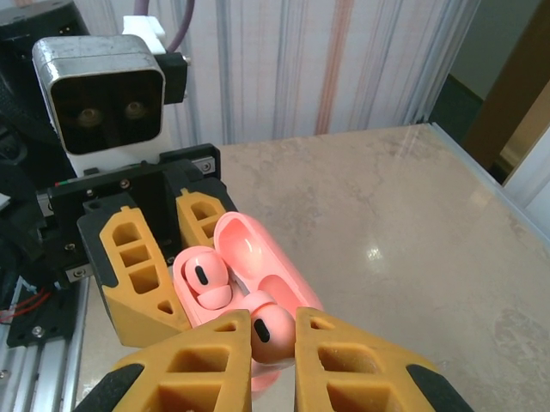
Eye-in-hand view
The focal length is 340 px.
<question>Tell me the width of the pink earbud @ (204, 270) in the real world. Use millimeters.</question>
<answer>14 millimeters</answer>
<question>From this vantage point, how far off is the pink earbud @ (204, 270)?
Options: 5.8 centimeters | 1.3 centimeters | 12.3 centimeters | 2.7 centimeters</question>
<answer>12.3 centimeters</answer>
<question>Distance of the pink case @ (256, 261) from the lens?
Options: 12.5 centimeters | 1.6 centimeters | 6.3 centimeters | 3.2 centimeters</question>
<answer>12.5 centimeters</answer>
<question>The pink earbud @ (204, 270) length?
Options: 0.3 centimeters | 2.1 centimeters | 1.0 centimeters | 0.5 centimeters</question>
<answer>2.1 centimeters</answer>
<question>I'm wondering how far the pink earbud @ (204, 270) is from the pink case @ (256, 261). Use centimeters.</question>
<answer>1.9 centimeters</answer>
